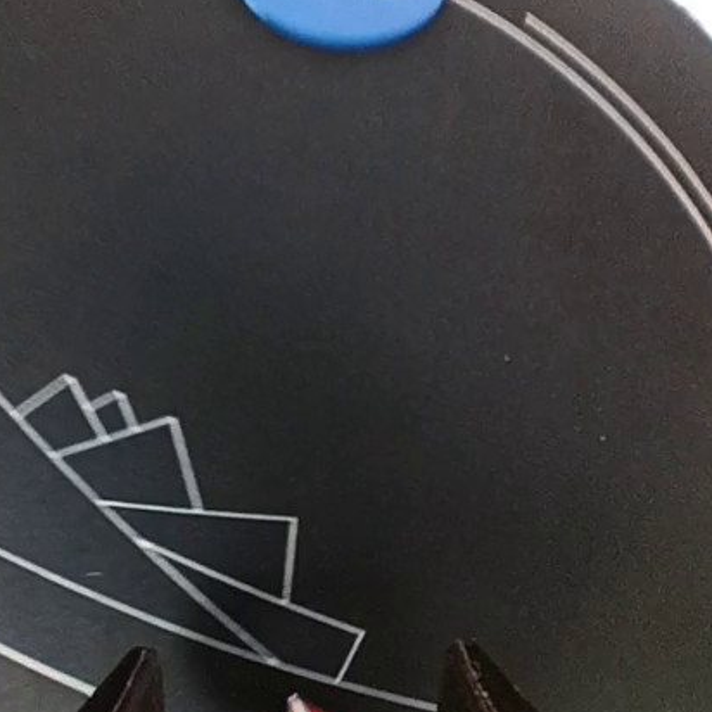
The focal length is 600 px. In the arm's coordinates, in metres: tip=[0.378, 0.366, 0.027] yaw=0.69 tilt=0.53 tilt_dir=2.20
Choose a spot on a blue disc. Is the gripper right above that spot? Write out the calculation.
Blue disc: at (324, 6)
Going straight down, the gripper lands at: (300, 653)
Gap right in the image ≈ 0.007 m
Gap up in the image ≈ 0.130 m
Image right, in the arm's axes = (cos(yaw), sin(yaw)) = (cos(0.69), sin(0.69)) = (0.771, 0.637)
Image up, in the arm's axes = (-sin(yaw), cos(yaw)) = (-0.637, 0.771)
Move = gap right × image right + gap up × image up = 0.007 × (0.771, 0.637) + 0.130 × (-0.637, 0.771) = (-0.077, 0.105) m
New position = tip + move = (0.378, 0.366) + (-0.077, 0.105) = (0.301, 0.471) m
Length of the move = √((-0.077)² + 0.105²) = 0.130 m
Lined up (within 0.02 m)? 0.130 ≥ 0.02, so no
